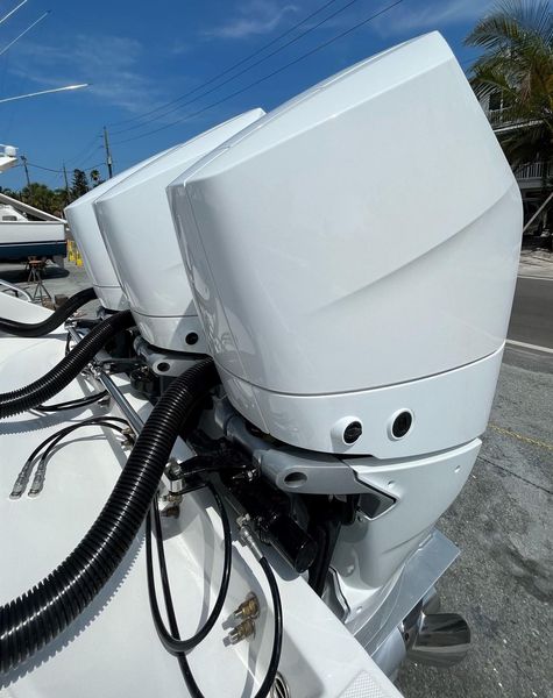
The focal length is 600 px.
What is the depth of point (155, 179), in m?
1.719
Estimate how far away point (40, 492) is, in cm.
163.8
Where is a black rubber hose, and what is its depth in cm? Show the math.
Location: (221, 596)
Edge pixels: (172, 652), (211, 484)
Span in the image = √((211 − 172)² + (652 − 484)²) = 172 px
Actual span ≈ 32.4 cm
Depth = focal length × actual span / span in the image = 600 × 32.4 / 172 = 113.0 cm
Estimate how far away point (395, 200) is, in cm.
104.1
